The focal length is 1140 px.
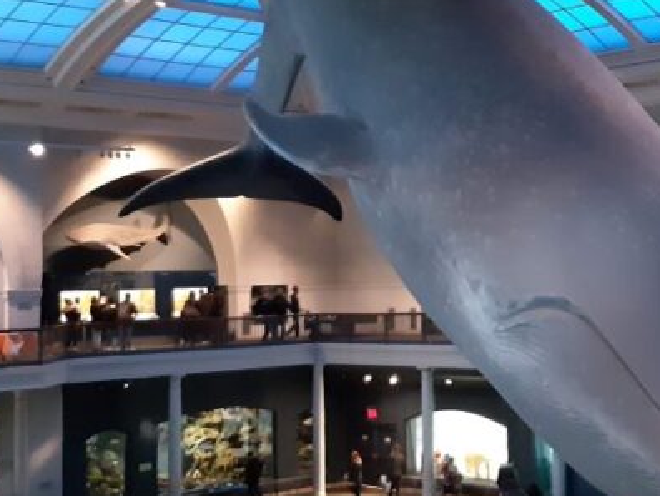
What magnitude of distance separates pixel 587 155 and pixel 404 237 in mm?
681

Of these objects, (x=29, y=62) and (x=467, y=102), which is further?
(x=29, y=62)

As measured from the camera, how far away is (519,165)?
3.28 meters

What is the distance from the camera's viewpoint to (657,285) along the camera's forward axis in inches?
112

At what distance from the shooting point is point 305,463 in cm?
3251

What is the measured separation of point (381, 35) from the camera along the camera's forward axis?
418cm

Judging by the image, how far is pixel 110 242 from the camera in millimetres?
32926

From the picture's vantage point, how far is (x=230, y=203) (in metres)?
34.1

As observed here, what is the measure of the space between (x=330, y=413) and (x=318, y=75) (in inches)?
1116

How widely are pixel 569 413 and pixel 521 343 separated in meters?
0.24

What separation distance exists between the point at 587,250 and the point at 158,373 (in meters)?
25.3

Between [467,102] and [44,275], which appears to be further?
[44,275]

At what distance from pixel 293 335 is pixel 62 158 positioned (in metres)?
7.32

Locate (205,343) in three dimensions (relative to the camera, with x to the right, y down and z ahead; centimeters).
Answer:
(-289, 227, 2819)

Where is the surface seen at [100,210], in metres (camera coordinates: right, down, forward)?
(-6.32, -1.07, 33.70)

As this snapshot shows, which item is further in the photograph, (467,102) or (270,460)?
(270,460)

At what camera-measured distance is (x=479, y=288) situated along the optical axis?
3.10 m

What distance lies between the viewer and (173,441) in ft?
91.1

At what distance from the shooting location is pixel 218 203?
34.2 metres

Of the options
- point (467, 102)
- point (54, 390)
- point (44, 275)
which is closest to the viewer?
point (467, 102)

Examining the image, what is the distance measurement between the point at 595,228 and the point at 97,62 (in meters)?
27.0

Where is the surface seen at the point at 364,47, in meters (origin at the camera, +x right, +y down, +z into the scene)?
(0.13, -0.74, 4.24)

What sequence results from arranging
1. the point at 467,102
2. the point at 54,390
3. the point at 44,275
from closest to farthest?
the point at 467,102 → the point at 54,390 → the point at 44,275
